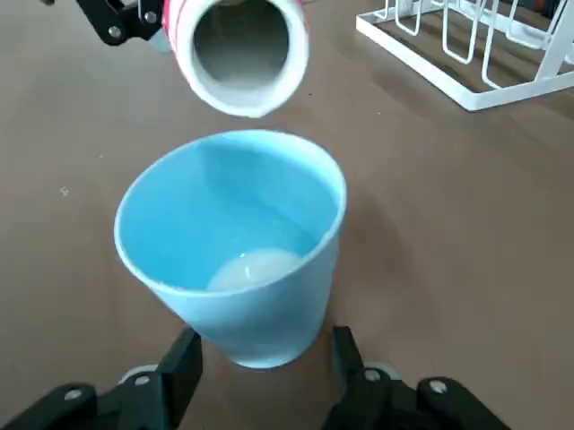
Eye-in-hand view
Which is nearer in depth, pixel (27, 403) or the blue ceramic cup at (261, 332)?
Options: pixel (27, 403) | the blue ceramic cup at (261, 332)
the blue ceramic cup at (261, 332)
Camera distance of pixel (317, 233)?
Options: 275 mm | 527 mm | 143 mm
143 mm
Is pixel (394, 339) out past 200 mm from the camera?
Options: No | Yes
No
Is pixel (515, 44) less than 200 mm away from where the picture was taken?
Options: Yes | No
No
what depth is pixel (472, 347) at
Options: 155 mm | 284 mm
155 mm
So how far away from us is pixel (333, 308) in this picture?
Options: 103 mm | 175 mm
175 mm
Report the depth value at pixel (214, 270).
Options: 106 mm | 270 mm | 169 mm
169 mm
